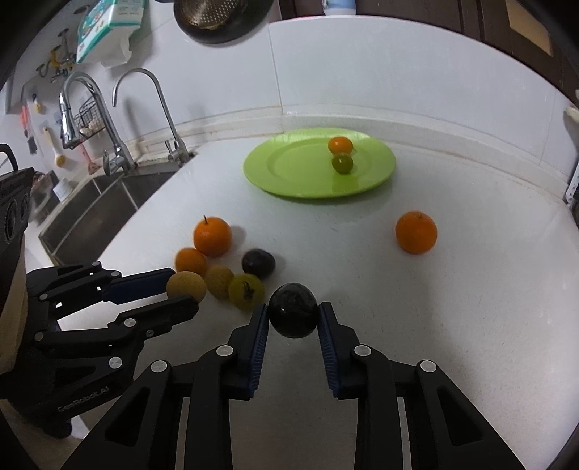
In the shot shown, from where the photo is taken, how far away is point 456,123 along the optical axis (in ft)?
0.904

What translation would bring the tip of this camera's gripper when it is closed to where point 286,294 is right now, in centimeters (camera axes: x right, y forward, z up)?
(-0.5, -1.5, 1.3)

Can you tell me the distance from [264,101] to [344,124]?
168 mm

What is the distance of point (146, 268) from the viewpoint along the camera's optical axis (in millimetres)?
221

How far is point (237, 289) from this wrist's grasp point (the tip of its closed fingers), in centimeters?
5.3

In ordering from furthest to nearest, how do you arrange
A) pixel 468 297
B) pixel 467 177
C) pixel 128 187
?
pixel 128 187 → pixel 467 177 → pixel 468 297

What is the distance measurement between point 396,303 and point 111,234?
431mm

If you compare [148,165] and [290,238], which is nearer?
[290,238]

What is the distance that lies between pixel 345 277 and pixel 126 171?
27.17 inches

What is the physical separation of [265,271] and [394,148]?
31.8cm

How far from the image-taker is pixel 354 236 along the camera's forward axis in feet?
0.698

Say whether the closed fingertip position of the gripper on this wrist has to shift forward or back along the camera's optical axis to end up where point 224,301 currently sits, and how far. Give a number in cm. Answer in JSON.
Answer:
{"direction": "forward", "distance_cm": 5.3}

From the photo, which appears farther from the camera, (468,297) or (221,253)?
(221,253)

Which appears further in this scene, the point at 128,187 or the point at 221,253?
the point at 128,187

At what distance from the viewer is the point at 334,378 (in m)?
0.070

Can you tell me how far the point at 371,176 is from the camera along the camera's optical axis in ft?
0.832

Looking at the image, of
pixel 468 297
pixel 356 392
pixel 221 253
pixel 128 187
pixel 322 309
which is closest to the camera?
pixel 356 392

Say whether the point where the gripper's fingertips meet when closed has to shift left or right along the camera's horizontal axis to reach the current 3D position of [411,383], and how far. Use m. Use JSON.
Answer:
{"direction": "right", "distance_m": 0.042}

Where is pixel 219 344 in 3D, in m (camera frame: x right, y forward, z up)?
(-0.057, 0.157, -0.075)

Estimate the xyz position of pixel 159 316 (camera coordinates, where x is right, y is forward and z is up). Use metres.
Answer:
(-0.075, 0.106, -0.038)

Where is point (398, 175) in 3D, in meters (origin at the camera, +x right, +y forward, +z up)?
(0.147, 0.274, 0.101)

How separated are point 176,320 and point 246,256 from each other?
0.271 feet

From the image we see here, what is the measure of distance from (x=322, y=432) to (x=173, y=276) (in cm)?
14.3

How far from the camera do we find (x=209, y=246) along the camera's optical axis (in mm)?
199

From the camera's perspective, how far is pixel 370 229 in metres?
0.216

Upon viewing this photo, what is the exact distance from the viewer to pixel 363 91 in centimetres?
30.7

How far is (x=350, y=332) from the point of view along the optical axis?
9.2 centimetres
